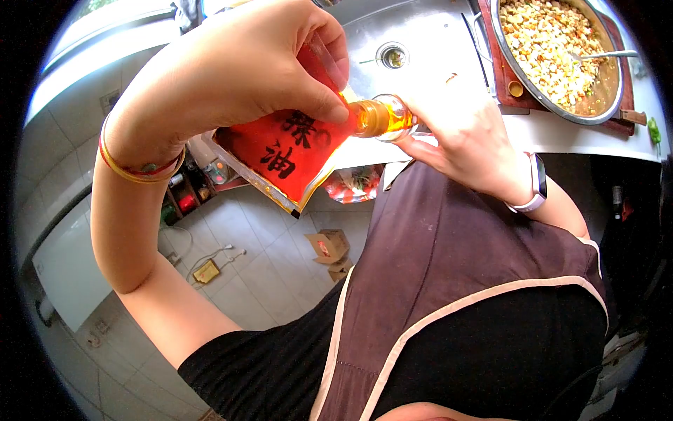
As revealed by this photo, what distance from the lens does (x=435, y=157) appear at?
0.565ft

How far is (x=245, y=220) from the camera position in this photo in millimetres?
1419

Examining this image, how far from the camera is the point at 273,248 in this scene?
158.3cm

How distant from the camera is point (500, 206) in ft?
0.642

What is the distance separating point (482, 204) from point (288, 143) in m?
0.206

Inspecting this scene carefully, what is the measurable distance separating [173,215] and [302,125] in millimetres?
1225

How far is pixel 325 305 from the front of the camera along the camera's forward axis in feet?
0.811

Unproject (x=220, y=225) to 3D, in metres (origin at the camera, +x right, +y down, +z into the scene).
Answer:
(-0.808, 0.108, 1.250)

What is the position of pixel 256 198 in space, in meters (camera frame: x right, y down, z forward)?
(-0.627, -0.074, 1.455)

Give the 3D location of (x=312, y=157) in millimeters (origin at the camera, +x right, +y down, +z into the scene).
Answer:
(-21, -34, 139)

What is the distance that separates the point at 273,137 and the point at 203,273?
1384 mm

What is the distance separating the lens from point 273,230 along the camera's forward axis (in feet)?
5.294

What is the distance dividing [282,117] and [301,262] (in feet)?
5.827

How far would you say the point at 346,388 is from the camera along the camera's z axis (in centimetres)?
14.4

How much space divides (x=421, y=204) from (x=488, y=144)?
147mm

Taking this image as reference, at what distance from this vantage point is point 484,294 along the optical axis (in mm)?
142

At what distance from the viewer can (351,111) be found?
0.457ft
